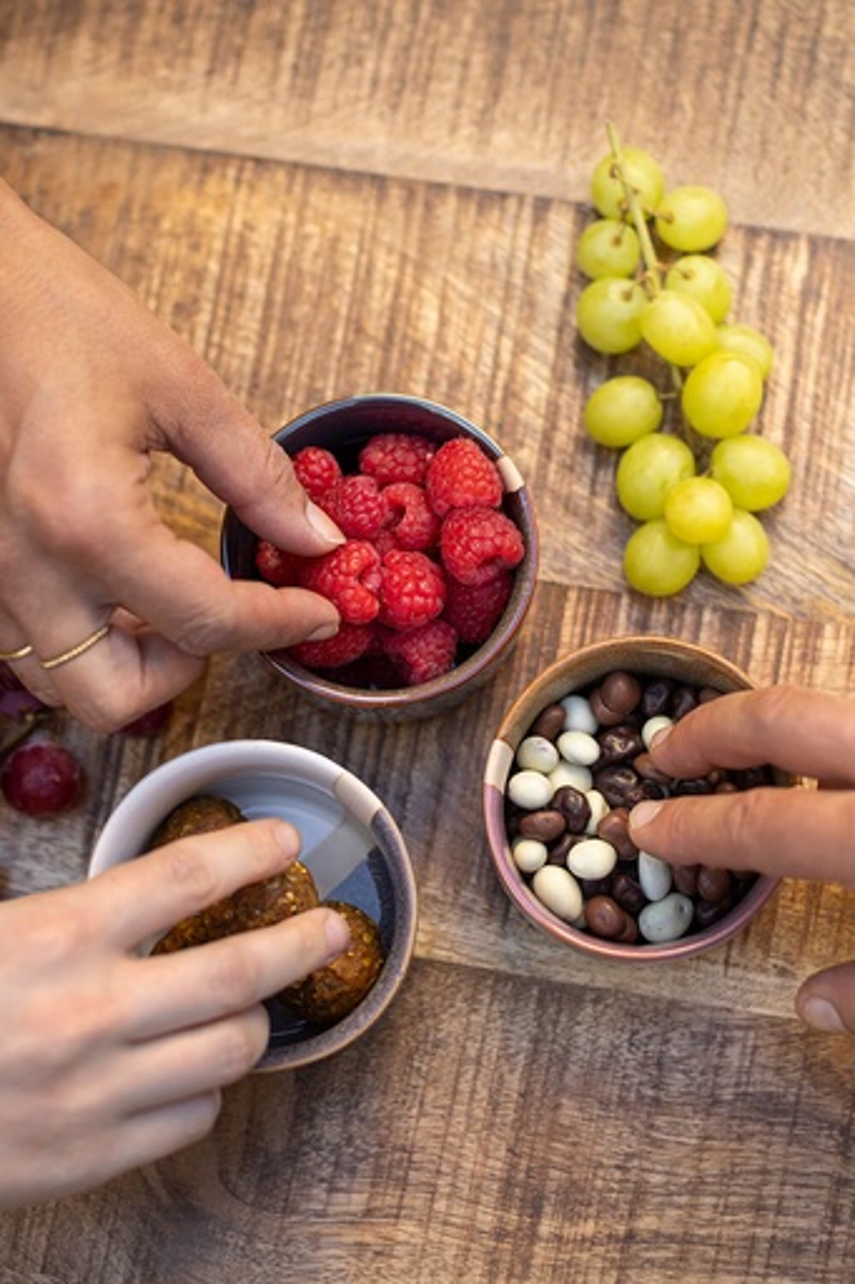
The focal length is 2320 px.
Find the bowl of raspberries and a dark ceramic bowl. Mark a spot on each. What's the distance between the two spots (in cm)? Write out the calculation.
Bowl of raspberries: pixel (402, 555), depth ≈ 60.9 cm
Dark ceramic bowl: pixel (327, 851), depth ≈ 65.0 cm
Offset across the image ≈ 8.4 cm
Depth offset = 65.0 − 60.9 = 4.1 cm
Total distance = √(offset across the image² + depth offset²) = √(8.4² + 4.1²) = 9.3 cm
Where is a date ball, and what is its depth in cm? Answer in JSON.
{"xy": [339, 974], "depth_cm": 61.1}
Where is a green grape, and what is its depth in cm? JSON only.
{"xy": [650, 475], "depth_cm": 64.3}
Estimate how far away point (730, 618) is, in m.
0.662
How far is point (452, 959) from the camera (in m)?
0.652
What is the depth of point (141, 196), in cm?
68.7
